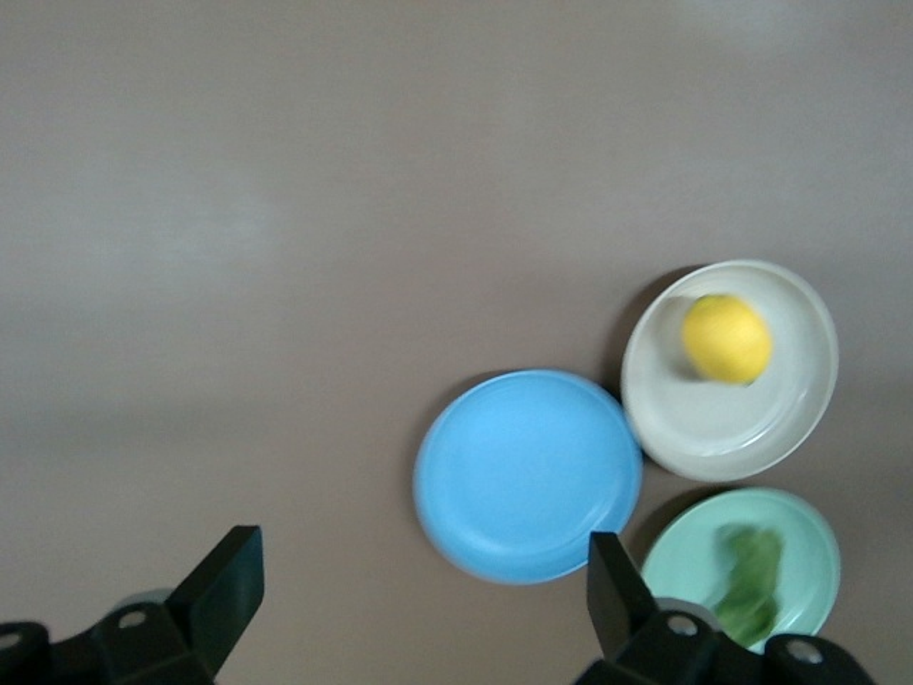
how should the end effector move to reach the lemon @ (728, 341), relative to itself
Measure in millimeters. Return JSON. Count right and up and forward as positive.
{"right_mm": 216, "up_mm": 45, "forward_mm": 265}
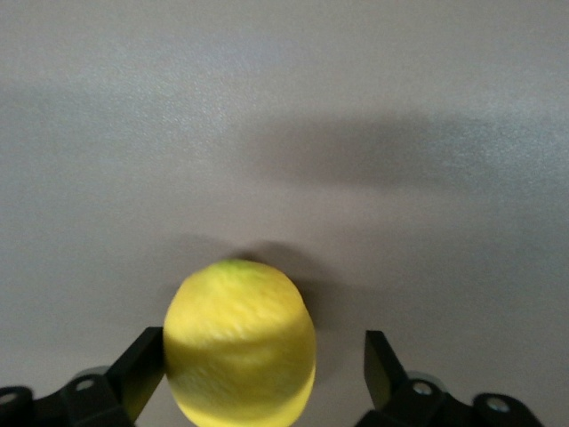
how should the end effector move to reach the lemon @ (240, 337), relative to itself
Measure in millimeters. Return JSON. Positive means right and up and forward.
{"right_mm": -6, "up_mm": 23, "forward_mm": -41}
